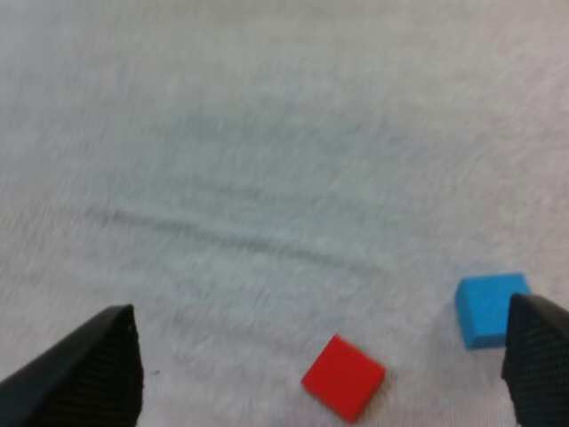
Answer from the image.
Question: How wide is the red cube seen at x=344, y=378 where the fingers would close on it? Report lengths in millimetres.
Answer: 41 mm

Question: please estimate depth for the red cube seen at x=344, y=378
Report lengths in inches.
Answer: 13.8 in

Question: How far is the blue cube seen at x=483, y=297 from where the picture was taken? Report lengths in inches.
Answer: 13.7 in

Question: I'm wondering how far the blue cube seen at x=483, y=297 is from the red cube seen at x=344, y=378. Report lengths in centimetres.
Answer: 10.3 cm

